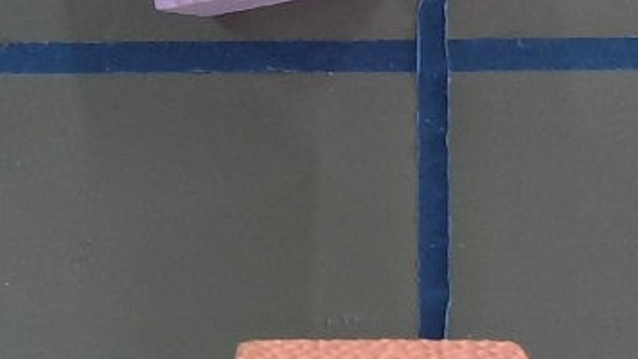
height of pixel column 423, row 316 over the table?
Around 0.000 meters
